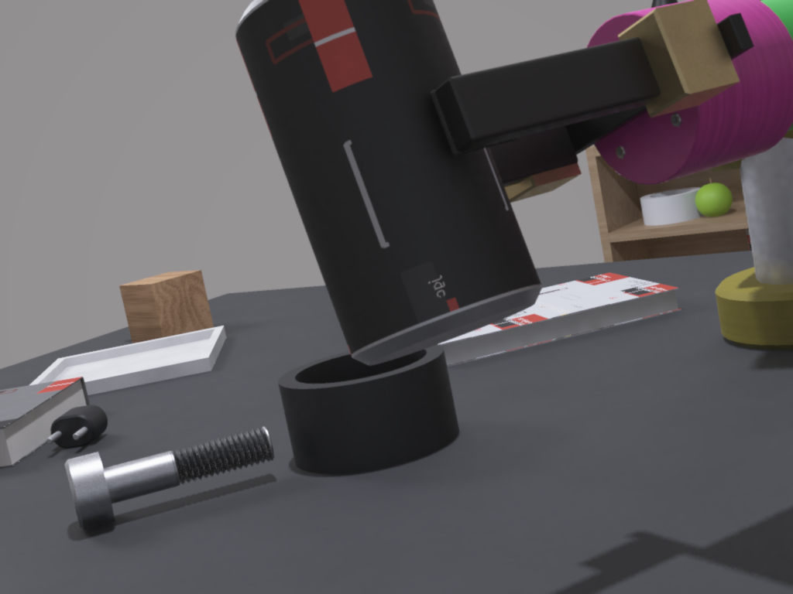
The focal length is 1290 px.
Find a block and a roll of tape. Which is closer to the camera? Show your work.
Block: pixel (166, 305), depth ~ 126.3 cm
Roll of tape: pixel (368, 411), depth ~ 68.2 cm
Comparison: 68.2 < 126.3
Answer: roll of tape
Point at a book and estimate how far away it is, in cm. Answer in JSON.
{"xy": [566, 315], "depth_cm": 92.3}
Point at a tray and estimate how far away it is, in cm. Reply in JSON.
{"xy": [140, 360], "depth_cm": 117.3}
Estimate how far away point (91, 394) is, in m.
1.065
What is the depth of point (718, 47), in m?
0.426
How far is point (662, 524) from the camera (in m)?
0.527
